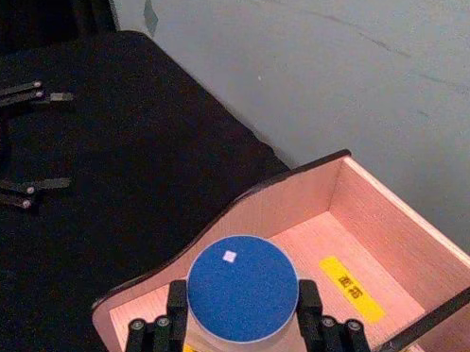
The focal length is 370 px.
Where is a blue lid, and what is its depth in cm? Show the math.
Location: (243, 290)
Edge pixels: (187, 289), (298, 289)
Size in pixels = 298 − 187 = 111 px
True size ≈ 4.5 cm
Depth = focal length × true size / size in pixels = 370 × 4.5 / 111 = 15.0 cm
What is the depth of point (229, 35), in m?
0.47
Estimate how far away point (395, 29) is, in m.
0.27
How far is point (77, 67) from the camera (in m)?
0.63
